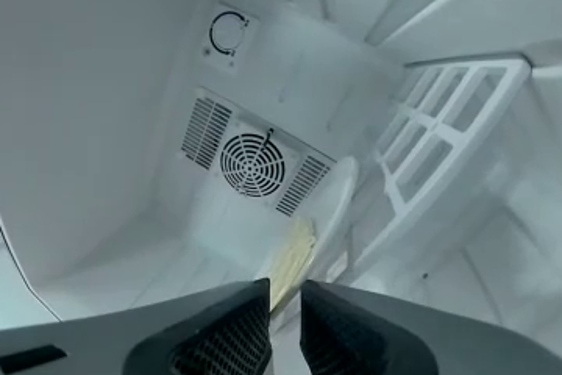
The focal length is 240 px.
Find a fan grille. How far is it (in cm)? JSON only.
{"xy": [253, 169], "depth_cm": 27.4}
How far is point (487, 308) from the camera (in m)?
0.152
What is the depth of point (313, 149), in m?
0.260
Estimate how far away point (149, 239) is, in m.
0.311
